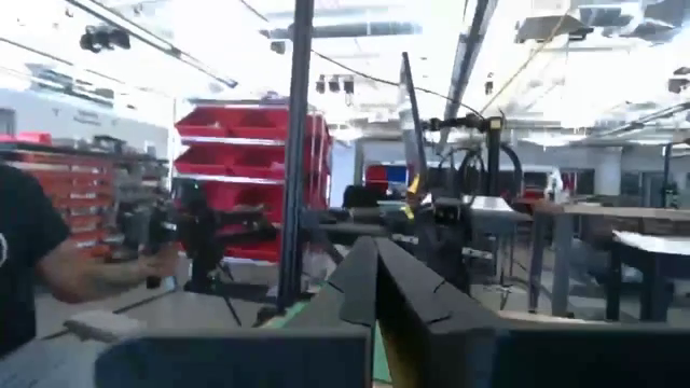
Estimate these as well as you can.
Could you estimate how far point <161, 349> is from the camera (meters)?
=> Roughly 0.03 m.
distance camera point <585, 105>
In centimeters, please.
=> Roughly 358 cm.
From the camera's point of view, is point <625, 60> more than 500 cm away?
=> No.
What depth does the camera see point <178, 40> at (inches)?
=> Roughly 133 in.
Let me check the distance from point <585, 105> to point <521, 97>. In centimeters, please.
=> Roughly 68 cm.
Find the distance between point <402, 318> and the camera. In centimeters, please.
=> Roughly 7 cm.
